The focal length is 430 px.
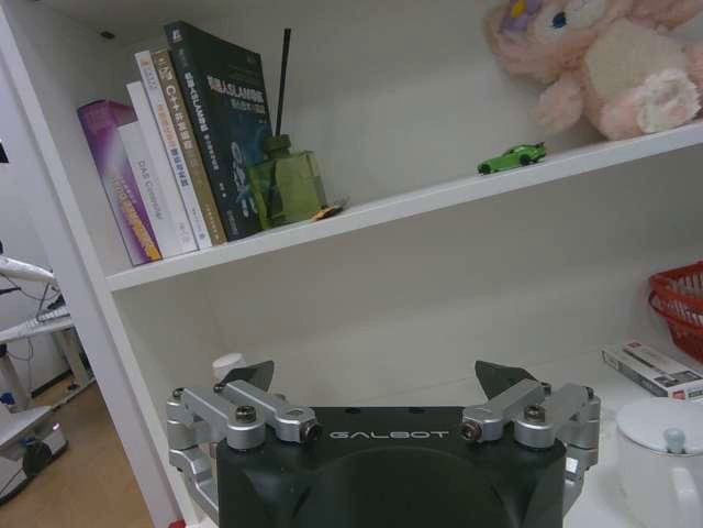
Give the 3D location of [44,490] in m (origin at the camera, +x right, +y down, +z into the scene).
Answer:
(-1.584, 1.123, 2.205)

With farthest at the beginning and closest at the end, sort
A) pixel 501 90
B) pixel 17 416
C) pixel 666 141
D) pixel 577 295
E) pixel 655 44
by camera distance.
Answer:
pixel 17 416 → pixel 577 295 → pixel 501 90 → pixel 655 44 → pixel 666 141

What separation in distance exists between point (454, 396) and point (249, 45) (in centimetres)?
64.2

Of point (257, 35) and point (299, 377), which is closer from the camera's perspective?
point (257, 35)

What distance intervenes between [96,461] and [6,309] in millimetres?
1715

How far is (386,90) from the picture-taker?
0.663 m

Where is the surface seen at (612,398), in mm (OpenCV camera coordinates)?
(361, 178, 599)

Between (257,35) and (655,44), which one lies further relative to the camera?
(257,35)

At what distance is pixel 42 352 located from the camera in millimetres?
3675

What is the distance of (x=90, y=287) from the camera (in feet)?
2.481

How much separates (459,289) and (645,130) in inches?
13.38

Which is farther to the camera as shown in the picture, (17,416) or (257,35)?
(17,416)

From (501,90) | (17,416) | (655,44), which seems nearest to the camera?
(655,44)

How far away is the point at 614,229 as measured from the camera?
2.259ft

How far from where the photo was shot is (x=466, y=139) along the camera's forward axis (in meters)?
0.671

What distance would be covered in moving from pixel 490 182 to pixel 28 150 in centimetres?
74.4

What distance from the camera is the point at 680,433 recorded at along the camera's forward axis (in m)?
0.359

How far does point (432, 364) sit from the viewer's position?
75.2 cm

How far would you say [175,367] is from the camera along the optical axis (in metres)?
0.602

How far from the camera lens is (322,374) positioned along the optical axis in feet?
2.522

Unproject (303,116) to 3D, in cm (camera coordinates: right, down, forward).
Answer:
(-7.8, -24.3, 67.8)

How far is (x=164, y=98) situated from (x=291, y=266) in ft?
1.052

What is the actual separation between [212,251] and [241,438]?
390mm
